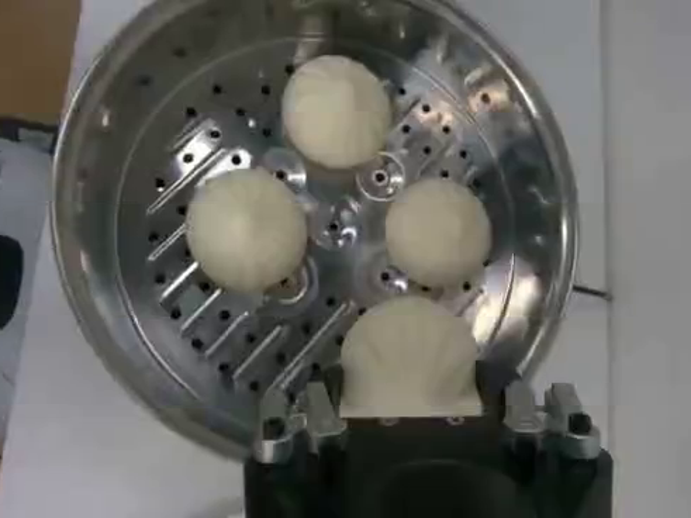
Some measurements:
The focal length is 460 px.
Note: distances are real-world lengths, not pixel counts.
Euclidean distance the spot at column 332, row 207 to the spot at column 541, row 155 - 14.5 cm
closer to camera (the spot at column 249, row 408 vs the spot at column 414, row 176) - the spot at column 249, row 408
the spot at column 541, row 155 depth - 28.6 cm
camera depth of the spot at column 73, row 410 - 42.4 cm
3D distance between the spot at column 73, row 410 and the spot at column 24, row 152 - 74.3 cm
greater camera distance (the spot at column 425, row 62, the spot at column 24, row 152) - the spot at column 24, row 152
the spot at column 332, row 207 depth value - 33.0 cm
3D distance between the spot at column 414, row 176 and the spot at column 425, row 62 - 8.4 cm
